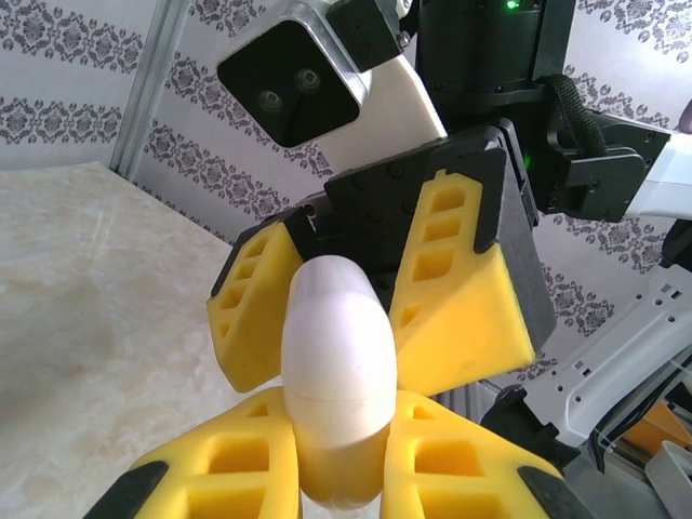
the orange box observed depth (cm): 81
